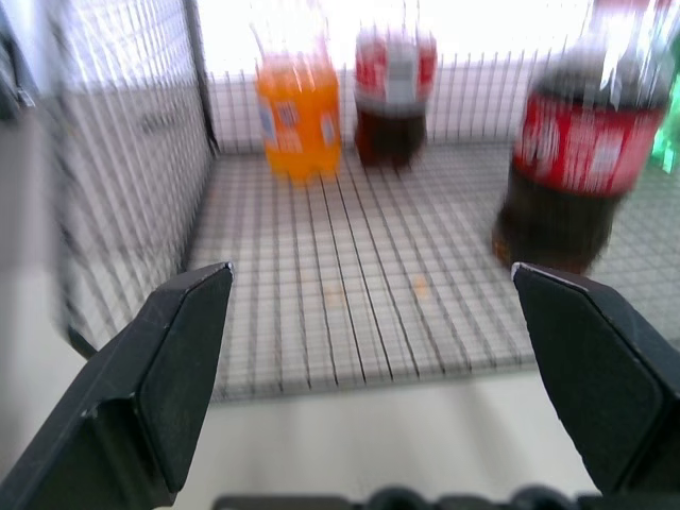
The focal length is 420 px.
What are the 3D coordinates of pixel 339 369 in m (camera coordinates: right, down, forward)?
(0.000, 0.057, 0.211)

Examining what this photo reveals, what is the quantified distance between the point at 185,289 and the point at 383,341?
0.163 metres

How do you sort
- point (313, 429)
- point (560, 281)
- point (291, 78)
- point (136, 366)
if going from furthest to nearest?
point (291, 78)
point (313, 429)
point (560, 281)
point (136, 366)

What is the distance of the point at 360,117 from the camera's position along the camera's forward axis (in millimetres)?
330

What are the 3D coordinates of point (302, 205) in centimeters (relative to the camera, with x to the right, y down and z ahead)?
(-2.9, -4.0, 33.7)

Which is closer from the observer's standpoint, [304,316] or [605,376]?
[605,376]

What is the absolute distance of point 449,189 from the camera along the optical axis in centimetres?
36.3

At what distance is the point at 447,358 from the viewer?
0.218 m

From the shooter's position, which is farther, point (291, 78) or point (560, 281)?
point (291, 78)

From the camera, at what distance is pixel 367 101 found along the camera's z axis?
0.318 m

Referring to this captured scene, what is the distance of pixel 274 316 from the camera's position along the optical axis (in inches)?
9.53

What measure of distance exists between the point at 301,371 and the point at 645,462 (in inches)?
6.42

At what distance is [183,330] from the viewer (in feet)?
0.238

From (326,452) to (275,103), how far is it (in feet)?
0.773

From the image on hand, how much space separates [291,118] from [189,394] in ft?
0.878

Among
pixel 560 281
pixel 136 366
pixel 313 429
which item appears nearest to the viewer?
pixel 136 366

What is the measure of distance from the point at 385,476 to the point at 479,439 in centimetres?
4.6

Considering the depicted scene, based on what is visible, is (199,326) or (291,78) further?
(291,78)

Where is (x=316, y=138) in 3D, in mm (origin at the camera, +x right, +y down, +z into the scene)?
(-18, -90, 324)

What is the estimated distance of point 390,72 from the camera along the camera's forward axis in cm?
29.9

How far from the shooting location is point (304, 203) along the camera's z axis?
340mm

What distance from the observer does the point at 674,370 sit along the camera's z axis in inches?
2.41
